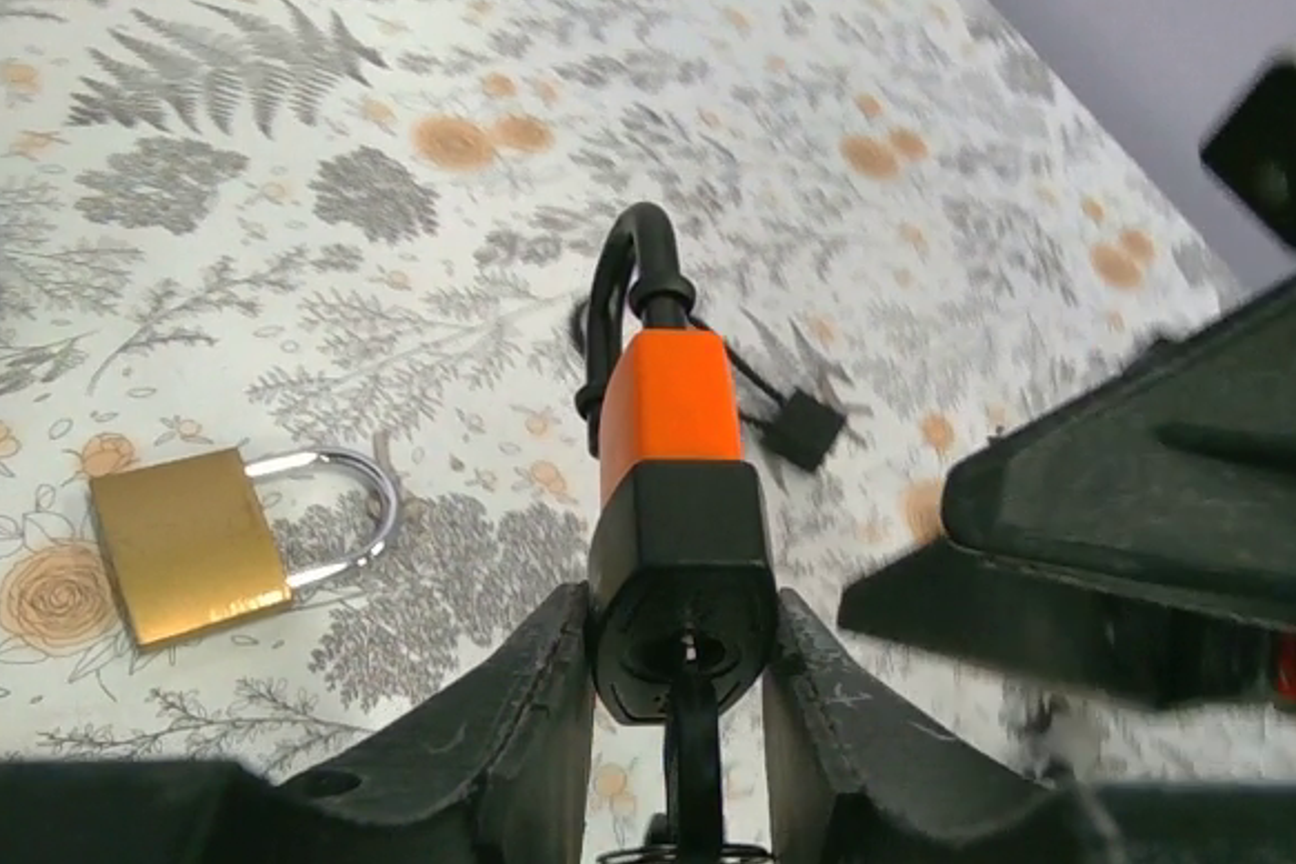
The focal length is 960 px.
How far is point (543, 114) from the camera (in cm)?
52.6
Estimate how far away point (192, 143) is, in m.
0.438
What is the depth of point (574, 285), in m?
0.469
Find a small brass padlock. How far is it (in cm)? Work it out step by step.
Location: (192, 556)
Edge pixels: (110, 565), (398, 499)
Apparent span = sqrt((398 - 110)^2 + (565 - 499)^2) = 295 px
True span: about 10.0 cm
Distance = focal length * true span / apparent span = 960 * 10.0 / 295 = 32.5 cm
